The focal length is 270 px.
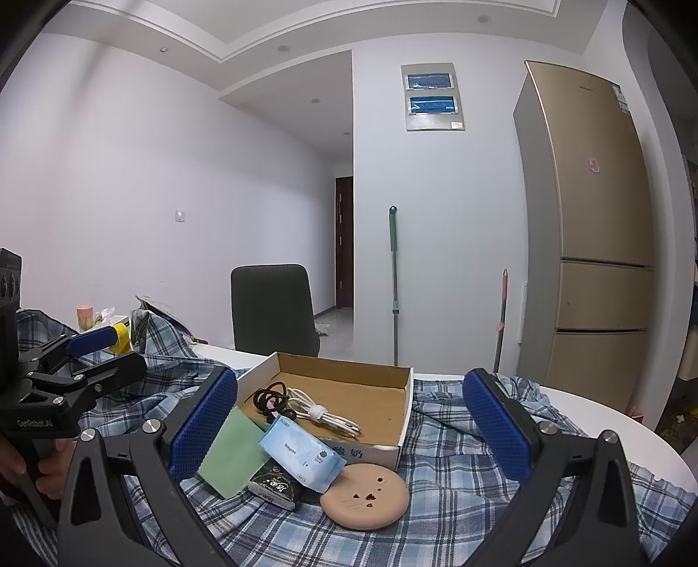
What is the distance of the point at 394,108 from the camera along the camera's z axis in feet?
4.216

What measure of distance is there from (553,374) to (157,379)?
116.8 centimetres

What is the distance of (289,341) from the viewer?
1220mm

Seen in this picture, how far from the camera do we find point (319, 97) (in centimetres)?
207.6

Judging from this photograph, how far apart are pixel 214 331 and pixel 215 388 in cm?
232.1

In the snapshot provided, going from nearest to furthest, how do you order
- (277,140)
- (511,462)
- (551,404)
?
1. (511,462)
2. (551,404)
3. (277,140)

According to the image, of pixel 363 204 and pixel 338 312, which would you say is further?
pixel 338 312

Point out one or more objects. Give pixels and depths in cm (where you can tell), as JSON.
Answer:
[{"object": "green cloth", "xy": [231, 458], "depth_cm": 21.4}, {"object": "blue plaid cloth", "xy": [445, 515]}, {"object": "black packet", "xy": [275, 482], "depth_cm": 19.5}, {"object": "coiled white cable", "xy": [323, 415]}, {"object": "blue tissue pack", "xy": [299, 452], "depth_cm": 21.0}, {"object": "open cardboard box", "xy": [406, 406]}]

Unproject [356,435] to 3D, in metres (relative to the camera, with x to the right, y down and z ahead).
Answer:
(0.011, 0.179, 0.298)

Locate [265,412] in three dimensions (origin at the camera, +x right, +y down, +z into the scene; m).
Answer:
(-0.113, 0.167, 0.330)

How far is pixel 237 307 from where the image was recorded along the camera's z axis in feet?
3.722

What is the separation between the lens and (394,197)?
137.7cm

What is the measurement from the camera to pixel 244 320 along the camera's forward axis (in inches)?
45.07

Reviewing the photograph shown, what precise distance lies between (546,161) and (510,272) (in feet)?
2.063

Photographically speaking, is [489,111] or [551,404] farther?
[489,111]

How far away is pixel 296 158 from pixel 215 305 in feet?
7.045

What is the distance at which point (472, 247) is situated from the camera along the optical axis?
1264 mm

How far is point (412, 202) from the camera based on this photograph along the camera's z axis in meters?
1.346
